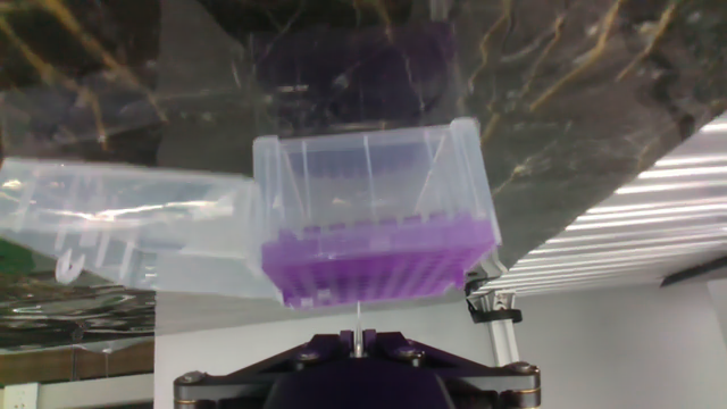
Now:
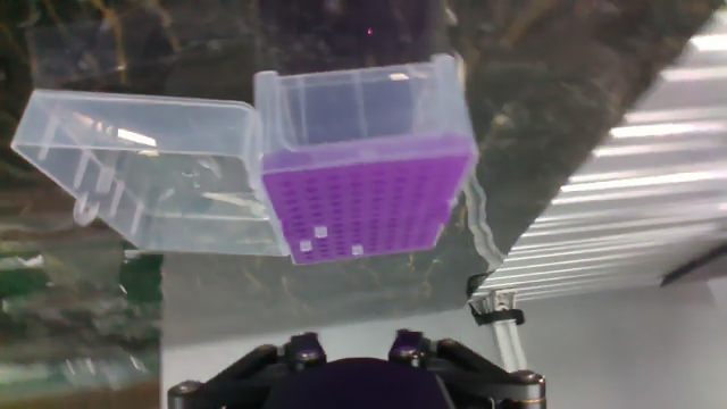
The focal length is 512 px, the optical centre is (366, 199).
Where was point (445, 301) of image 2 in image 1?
[444, 300]
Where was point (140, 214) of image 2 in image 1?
[130, 252]
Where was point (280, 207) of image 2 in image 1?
[280, 282]
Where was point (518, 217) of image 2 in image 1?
[528, 240]
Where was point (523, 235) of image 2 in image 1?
[530, 252]
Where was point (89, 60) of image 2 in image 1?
[63, 132]
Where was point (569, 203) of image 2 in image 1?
[582, 228]
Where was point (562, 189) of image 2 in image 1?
[577, 218]
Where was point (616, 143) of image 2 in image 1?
[638, 183]
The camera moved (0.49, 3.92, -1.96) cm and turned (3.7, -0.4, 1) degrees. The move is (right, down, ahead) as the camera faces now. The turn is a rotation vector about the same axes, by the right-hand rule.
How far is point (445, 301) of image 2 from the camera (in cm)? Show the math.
Match in image 1: (444, 300)
Lens distortion: small
Corrected for the turn = (444, 300) rotated by (-3.7, 0.4, -1) degrees = (451, 334)
Shift in y = 334 - 301 = 33 px
Pixels from centre = 334 - 199 = 135 px
Depth = (focal length * move down - pixels from centre * move ahead) / shift = (512 * 3.92 - 135 * (-1.96)) / 33 = (2007.04 - (-264.6)) / 33 = 2271.64 / 33 = 68.8 cm
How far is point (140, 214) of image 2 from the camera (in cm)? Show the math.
Match in image 1: (130, 252)
Lens distortion: small
Corrected for the turn = (130, 252) rotated by (-3.7, 0.4, -1) degrees = (133, 290)
Shift in y = 290 - 214 = 76 px
Pixels from centre = 290 - 199 = 91 px
Depth = (focal length * move down - pixels from centre * move ahead) / shift = (512 * 3.92 - 91 * (-1.96)) / 76 = (2007.04 - (-178.36)) / 76 = 2185.4 / 76 = 28.8 cm
